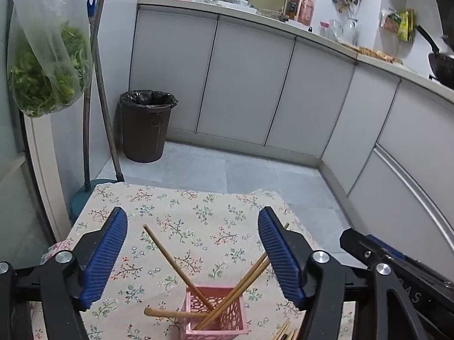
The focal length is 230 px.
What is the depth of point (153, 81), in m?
1.183
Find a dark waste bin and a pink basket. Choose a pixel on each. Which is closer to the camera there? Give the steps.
Dark waste bin: at (144, 109), depth ≈ 98.4 cm
Pink basket: at (230, 324), depth ≈ 26.7 cm
Compare the depths: 26.7 < 98.4
Answer: pink basket
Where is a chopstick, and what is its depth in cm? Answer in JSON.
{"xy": [194, 291], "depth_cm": 27.5}
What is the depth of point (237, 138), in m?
1.326
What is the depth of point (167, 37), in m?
1.063
